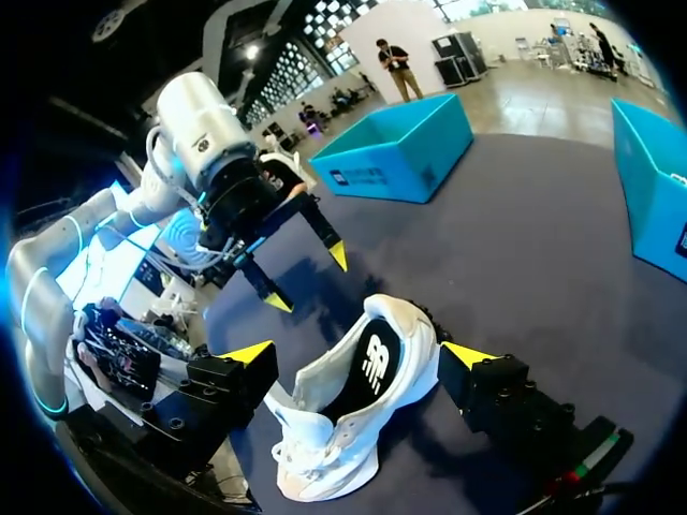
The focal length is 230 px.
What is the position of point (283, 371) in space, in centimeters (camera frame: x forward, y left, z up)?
(35.5, 13.3, -19.3)

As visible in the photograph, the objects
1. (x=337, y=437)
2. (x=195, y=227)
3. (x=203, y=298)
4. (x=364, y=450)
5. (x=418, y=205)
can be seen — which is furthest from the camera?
(x=203, y=298)

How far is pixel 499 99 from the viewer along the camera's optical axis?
93.59 inches

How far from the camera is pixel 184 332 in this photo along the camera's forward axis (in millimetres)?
2840

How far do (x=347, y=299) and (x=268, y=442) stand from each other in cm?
29.6

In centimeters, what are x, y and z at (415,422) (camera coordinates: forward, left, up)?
(20.7, -6.5, -18.1)

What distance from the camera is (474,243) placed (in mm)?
314

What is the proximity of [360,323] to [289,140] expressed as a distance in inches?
281.46

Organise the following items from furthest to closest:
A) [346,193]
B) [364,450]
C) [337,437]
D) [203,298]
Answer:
1. [203,298]
2. [346,193]
3. [364,450]
4. [337,437]

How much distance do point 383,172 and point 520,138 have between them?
0.379 metres

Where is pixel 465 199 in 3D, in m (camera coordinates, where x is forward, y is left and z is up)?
(0.382, -0.201, 0.123)

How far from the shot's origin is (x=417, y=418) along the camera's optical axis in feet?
0.684

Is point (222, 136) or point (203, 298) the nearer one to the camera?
point (222, 136)

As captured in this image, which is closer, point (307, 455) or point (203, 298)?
point (307, 455)

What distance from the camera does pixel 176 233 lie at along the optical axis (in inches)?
86.94

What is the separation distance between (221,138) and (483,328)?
0.375 m

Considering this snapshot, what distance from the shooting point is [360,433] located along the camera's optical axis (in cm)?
14.7

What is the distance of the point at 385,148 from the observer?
37.2cm

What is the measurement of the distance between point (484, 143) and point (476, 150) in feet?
0.155

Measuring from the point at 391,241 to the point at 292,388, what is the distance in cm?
31.6

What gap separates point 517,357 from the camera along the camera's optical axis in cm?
18.8

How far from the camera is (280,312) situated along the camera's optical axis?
46.8cm

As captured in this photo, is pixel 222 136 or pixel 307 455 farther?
pixel 222 136
